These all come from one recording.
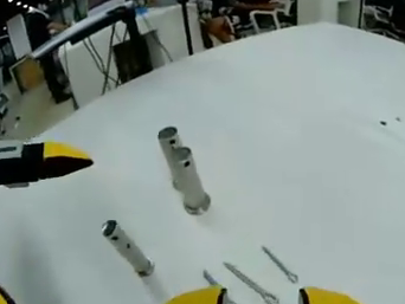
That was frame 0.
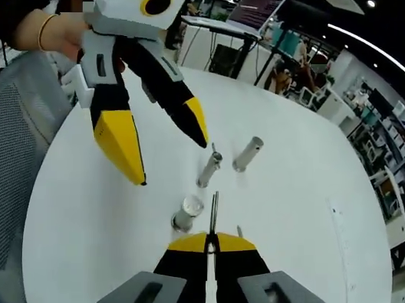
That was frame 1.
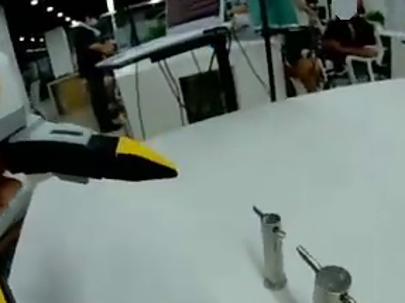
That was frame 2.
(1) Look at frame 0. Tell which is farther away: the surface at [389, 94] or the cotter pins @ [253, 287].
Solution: The surface at [389, 94]
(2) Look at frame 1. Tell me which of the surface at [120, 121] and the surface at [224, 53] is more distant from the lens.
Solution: The surface at [224, 53]
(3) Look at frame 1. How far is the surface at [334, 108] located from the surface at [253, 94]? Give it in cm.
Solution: About 320.5cm
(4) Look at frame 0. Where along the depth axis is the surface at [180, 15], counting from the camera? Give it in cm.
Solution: About 176.7cm
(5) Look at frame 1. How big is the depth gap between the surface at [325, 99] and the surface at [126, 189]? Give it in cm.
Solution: About 239.9cm
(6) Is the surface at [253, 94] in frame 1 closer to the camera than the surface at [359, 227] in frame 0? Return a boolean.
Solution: False
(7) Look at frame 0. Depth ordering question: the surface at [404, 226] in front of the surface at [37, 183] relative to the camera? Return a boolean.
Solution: True
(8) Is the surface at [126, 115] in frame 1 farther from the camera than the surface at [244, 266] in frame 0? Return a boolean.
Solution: False
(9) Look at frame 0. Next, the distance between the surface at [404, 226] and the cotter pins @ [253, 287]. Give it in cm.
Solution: About 14.8cm
